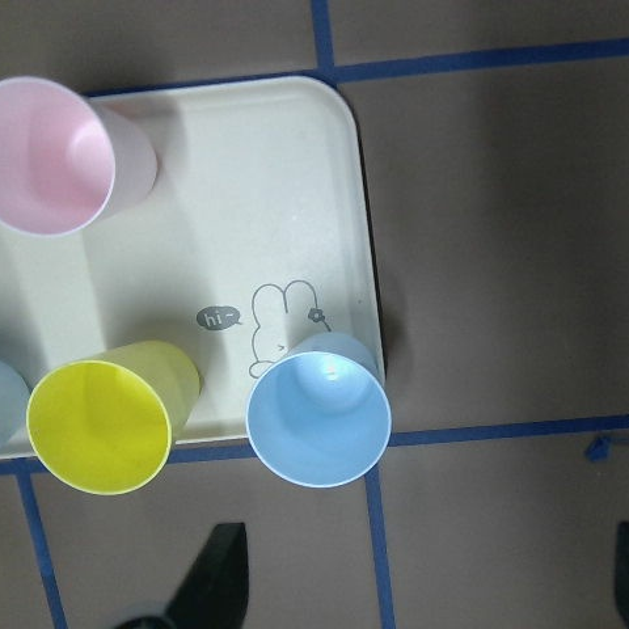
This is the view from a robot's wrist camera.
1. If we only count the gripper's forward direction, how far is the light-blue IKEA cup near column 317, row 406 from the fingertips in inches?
9.1 in
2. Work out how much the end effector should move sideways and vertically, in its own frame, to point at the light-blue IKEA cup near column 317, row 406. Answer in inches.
2.4 in to the left, then 1.1 in down
